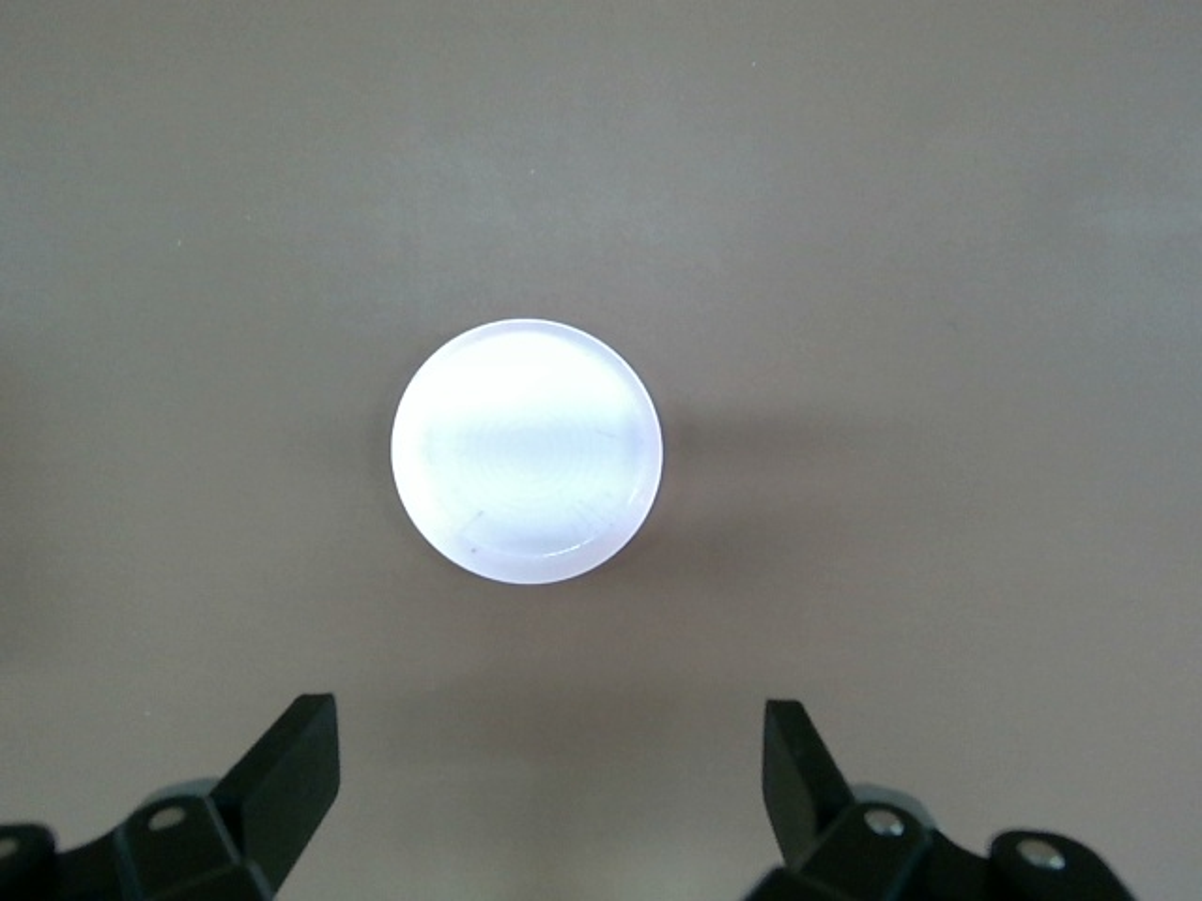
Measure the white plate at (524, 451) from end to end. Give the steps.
True size: about 18.7 cm
Edges: (391, 452), (663, 452)
Size in pixels = 663 - 391 = 272 px
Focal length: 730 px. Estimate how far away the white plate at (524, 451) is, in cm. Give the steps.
Distance = focal length * true size / size in pixels = 730 * 18.7 / 272 = 50.2 cm
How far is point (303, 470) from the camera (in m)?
0.51
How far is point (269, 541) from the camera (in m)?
0.52
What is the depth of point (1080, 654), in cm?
55.2
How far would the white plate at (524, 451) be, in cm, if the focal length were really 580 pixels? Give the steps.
Distance = focal length * true size / size in pixels = 580 * 18.7 / 272 = 39.9 cm
